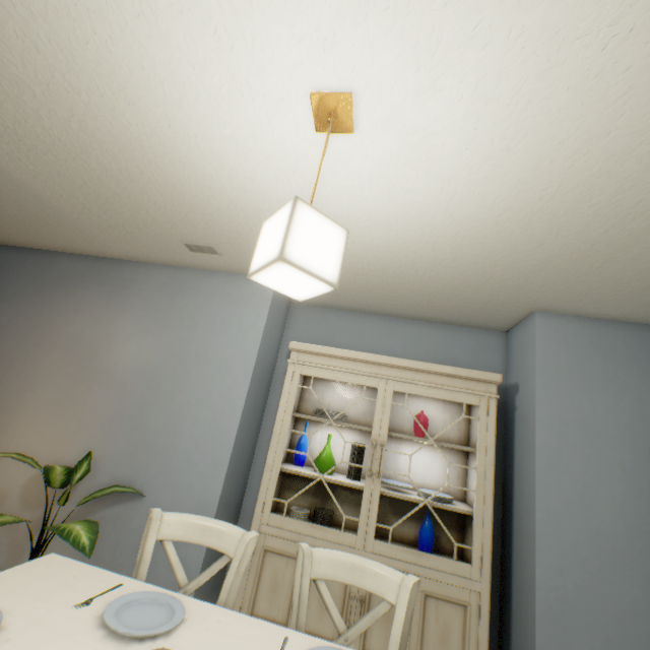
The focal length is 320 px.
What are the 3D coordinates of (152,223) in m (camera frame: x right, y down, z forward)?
(-1.16, -0.68, 2.20)

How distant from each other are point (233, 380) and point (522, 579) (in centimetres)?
224

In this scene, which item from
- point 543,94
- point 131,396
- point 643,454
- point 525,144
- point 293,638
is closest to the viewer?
point 543,94

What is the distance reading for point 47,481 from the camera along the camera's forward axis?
2.07 meters

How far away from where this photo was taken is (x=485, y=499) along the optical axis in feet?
6.57

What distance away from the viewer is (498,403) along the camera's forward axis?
2.63 metres

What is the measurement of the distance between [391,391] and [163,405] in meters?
1.69

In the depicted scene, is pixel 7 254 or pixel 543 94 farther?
pixel 7 254

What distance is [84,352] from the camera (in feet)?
8.71

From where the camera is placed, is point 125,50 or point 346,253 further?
point 346,253

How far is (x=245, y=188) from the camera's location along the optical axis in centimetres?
167

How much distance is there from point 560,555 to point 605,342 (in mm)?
1357

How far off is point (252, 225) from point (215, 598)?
8.67ft

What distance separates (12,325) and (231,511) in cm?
248

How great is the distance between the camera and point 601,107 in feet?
3.23

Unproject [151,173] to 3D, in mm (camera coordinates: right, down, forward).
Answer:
(-902, -791, 1693)

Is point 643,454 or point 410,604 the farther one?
point 643,454

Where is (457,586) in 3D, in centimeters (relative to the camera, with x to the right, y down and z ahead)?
(77, 151, 188)

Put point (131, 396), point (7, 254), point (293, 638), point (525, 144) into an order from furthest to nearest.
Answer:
point (7, 254)
point (131, 396)
point (525, 144)
point (293, 638)

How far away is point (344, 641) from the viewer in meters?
1.19

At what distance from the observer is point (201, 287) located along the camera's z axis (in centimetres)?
272

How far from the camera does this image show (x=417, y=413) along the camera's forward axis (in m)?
2.40

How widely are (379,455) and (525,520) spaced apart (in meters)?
0.97
